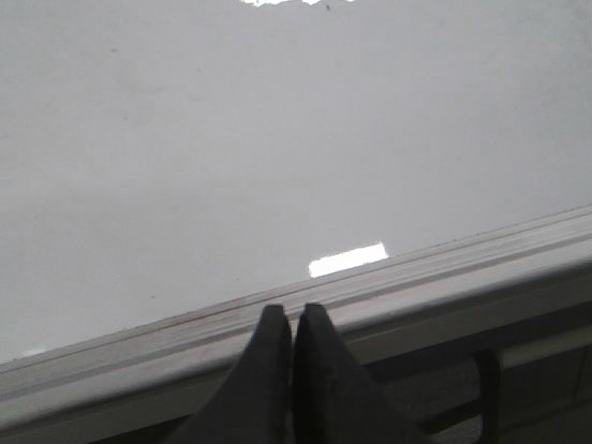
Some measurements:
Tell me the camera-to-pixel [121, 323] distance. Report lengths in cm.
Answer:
17.1
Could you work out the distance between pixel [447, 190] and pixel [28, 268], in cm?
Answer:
14.0
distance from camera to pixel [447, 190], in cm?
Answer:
18.2
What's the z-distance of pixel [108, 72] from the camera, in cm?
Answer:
17.4
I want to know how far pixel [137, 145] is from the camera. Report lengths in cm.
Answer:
17.4
